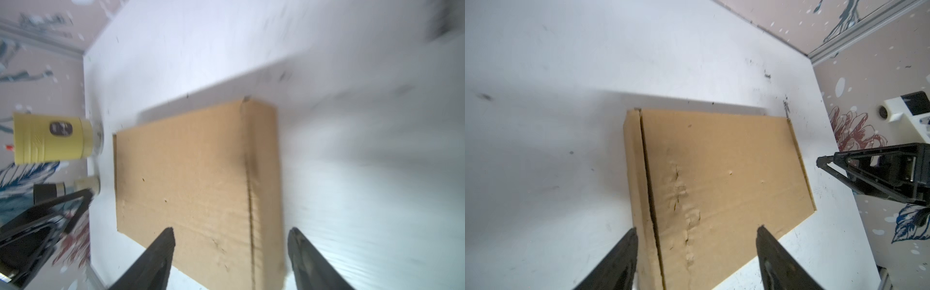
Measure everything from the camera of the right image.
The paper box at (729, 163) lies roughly four inches from the fingertips.
